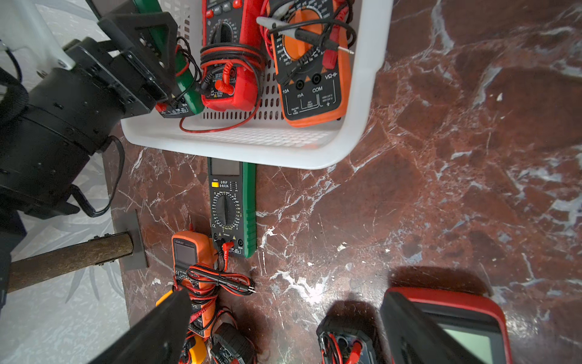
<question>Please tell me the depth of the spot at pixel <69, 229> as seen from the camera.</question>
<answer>600 mm</answer>
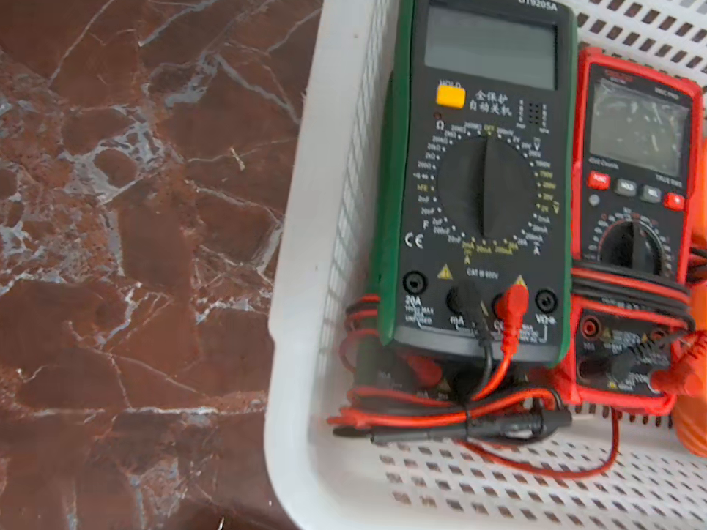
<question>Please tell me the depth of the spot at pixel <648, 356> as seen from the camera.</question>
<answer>235 mm</answer>
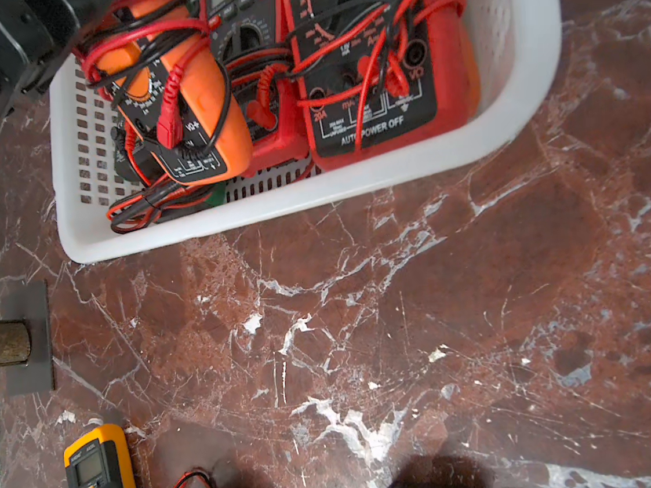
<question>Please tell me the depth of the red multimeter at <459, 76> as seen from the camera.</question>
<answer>195 mm</answer>
